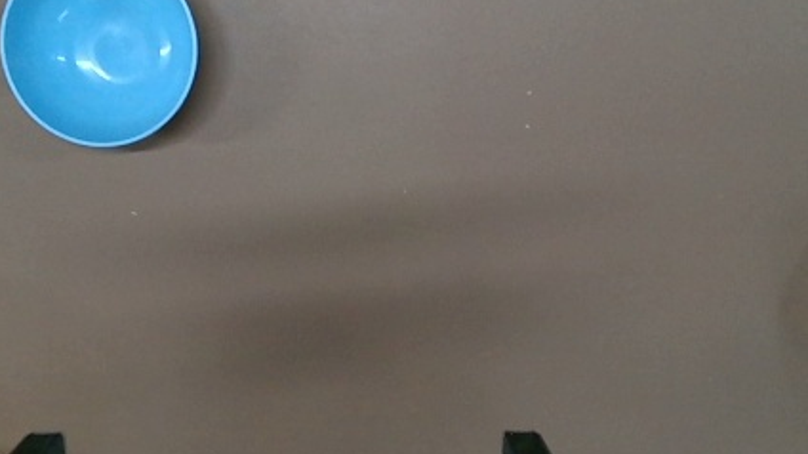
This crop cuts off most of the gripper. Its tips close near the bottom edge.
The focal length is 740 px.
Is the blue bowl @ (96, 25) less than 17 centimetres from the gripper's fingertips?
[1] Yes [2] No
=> [2]
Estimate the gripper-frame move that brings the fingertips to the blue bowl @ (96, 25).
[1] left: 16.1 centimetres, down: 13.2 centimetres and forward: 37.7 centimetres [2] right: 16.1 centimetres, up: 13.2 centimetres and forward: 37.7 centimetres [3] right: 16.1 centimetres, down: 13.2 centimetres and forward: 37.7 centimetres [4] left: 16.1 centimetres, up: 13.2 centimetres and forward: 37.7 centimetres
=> [4]
